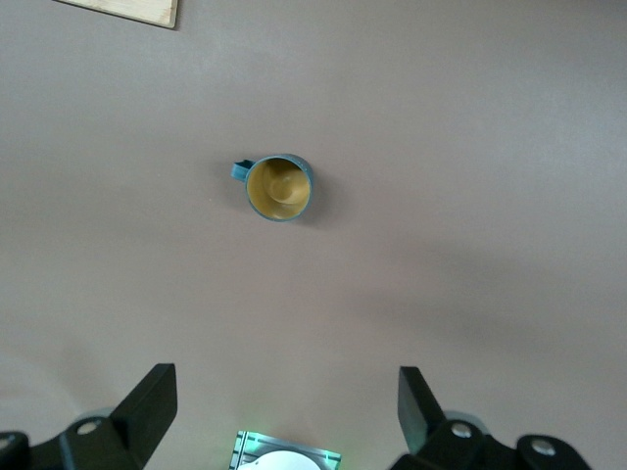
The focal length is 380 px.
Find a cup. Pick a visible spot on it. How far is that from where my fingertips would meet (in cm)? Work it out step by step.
Where the fingertips would meet: pixel (291, 374), depth: about 16.4 cm
Cup: pixel (277, 180), depth: about 55.9 cm
Ahead = object depth - fingertip depth = 55.9 - 16.4 = 39.5 cm
Right of the fingertips: about -4.5 cm
Down from the fingertips: about -14.2 cm
Distance = sqrt(ahead^2 + right^2 + down^2) = sqrt(39.5^2 + (-4.5)^2 + (-14.2)^2) = 42.2 cm
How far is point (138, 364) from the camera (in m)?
0.661
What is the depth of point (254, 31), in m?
0.505
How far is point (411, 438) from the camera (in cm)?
12.7
